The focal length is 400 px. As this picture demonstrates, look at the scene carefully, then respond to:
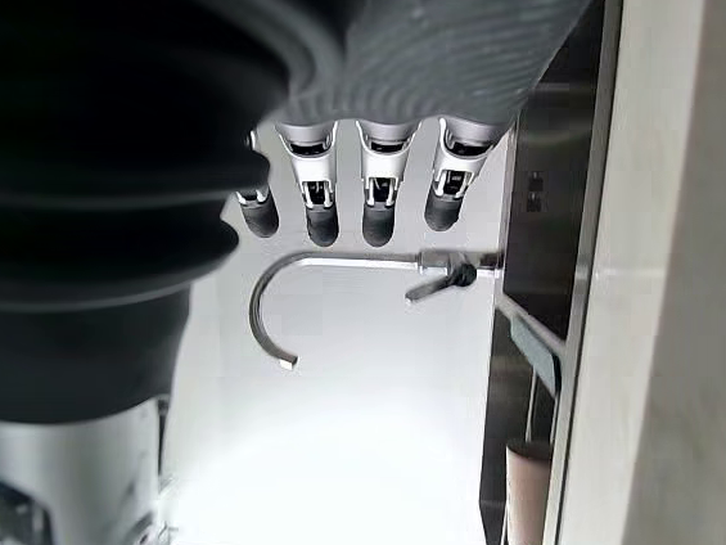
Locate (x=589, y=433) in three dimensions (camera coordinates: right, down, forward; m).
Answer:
(0.132, 0.095, 0.241)

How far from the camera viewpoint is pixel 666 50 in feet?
0.606

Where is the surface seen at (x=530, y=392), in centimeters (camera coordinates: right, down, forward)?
(26.1, 19.1, 64.7)

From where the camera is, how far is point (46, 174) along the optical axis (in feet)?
0.127

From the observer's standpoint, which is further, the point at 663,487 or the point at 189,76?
the point at 663,487

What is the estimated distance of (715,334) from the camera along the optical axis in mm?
172

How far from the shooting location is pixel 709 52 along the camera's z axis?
165 millimetres

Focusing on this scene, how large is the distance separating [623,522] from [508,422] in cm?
50.7

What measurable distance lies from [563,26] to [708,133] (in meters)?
0.145

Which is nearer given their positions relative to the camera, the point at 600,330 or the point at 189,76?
the point at 189,76

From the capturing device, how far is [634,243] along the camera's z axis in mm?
204

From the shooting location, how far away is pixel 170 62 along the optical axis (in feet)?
0.139

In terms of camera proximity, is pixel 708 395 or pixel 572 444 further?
pixel 572 444

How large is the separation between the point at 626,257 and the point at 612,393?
0.070 meters

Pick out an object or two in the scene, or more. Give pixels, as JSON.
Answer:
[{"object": "curved tap", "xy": [338, 260]}]

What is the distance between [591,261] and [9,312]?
279mm

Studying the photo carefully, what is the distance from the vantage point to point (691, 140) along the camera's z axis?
16.9 centimetres

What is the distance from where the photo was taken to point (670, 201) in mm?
174
